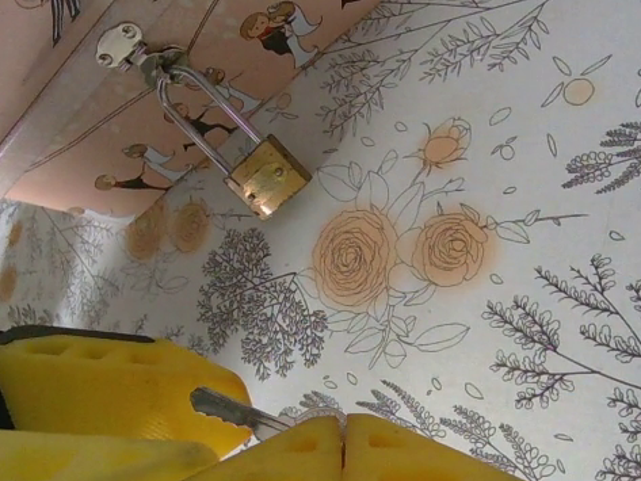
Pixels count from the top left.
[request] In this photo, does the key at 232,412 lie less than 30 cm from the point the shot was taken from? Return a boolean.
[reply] true
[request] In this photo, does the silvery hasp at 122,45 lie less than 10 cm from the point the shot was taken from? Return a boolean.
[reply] false
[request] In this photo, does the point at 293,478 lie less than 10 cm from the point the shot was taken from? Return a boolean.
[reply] true
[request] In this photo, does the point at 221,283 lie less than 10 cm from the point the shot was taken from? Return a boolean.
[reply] false
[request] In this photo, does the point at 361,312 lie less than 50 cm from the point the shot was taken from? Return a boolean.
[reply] true
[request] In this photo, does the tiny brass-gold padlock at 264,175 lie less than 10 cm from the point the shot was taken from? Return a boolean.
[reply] false
